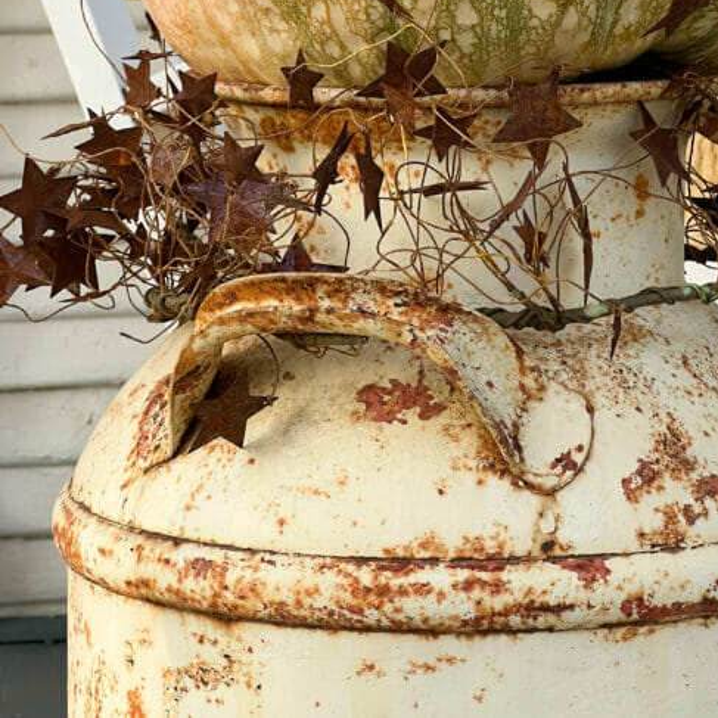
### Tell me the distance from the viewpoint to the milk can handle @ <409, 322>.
0.86 meters

